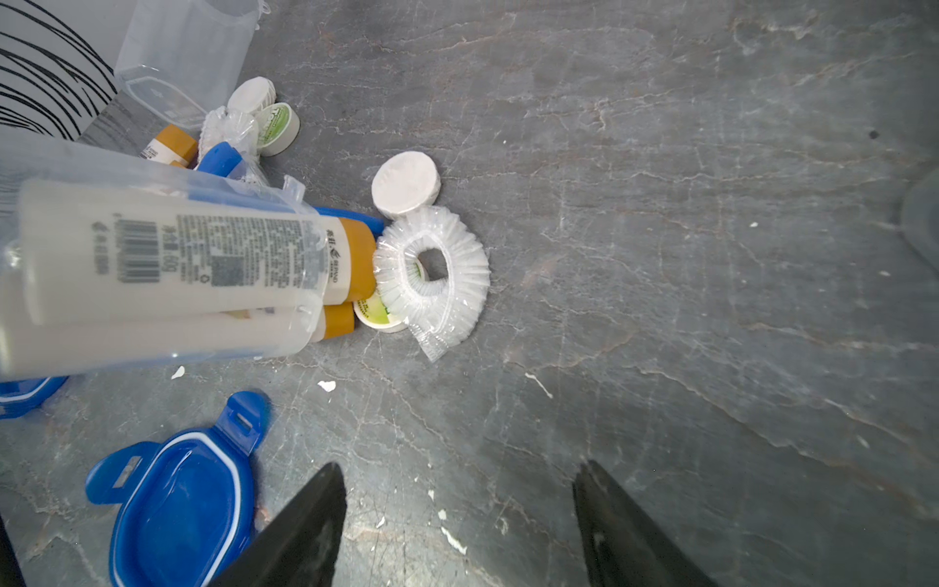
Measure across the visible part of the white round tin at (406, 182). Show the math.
True span ≈ 4.4 cm
Edge pixels: (372, 197), (437, 169)
Span in pixels = √((437 - 372)² + (197 - 169)²) = 71 px
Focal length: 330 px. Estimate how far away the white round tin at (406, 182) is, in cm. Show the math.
Depth = focal length · true span / span in pixels = 330 · 4.4 / 71 = 20.5 cm
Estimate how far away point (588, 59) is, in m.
0.215
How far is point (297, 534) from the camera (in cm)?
6.9
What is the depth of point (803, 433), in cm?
12.5
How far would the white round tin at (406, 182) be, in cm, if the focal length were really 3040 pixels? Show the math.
Depth = focal length · true span / span in pixels = 3040 · 4.4 / 71 = 188.4 cm
